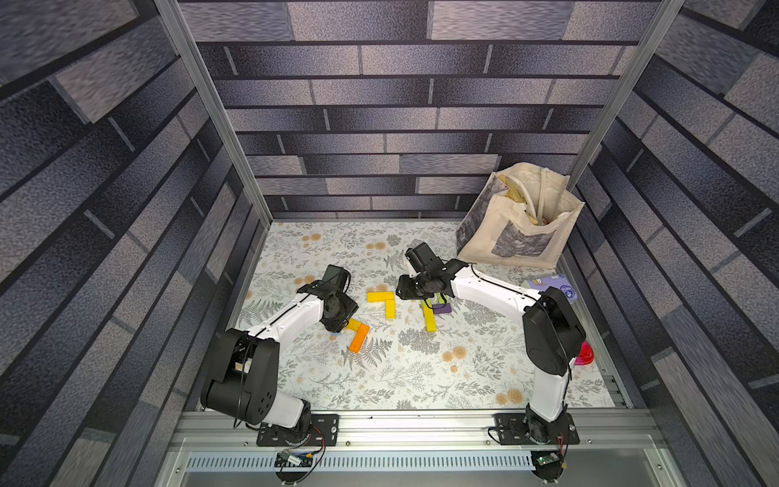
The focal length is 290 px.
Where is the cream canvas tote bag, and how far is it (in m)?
(523, 214), 0.874 m
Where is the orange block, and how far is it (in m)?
(358, 340), 0.908 m
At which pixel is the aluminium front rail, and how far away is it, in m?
(450, 431), 0.769 m
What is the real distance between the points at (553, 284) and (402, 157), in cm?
67.2
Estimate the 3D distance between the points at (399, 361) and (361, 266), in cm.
37.0
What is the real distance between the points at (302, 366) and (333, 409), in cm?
15.4
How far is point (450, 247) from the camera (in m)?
1.147
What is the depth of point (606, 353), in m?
0.935
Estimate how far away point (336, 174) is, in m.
1.102
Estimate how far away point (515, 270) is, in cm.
107.8
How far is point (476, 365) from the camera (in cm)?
86.2
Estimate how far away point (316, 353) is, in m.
0.887
